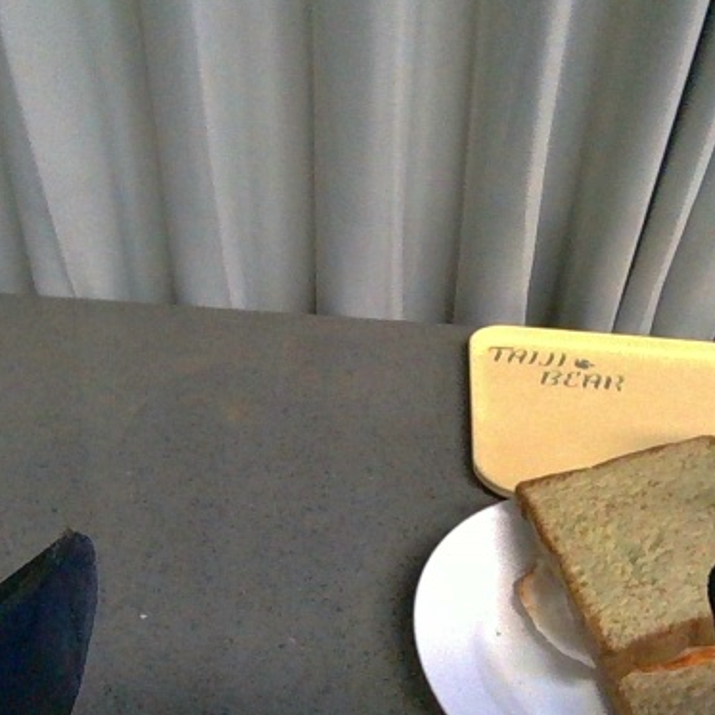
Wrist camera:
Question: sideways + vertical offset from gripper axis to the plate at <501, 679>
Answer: right by 7 cm, down by 23 cm

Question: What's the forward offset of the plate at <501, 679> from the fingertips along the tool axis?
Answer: 17 cm

